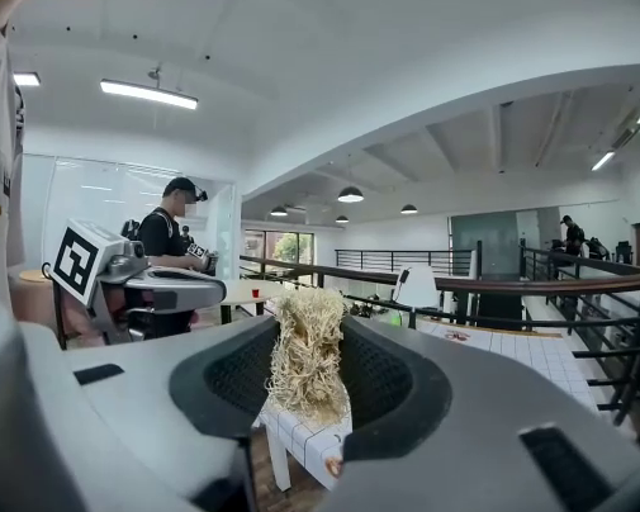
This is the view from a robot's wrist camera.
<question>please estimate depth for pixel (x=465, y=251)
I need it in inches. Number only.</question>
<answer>215.8</answer>
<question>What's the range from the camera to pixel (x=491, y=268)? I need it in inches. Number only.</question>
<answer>194.7</answer>
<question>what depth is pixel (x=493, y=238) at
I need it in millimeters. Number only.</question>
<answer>4817</answer>
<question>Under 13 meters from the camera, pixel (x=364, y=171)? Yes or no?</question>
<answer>Yes.</answer>
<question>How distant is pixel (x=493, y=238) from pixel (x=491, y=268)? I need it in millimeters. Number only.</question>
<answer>911</answer>
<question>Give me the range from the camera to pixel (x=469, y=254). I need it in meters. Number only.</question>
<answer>5.401</answer>
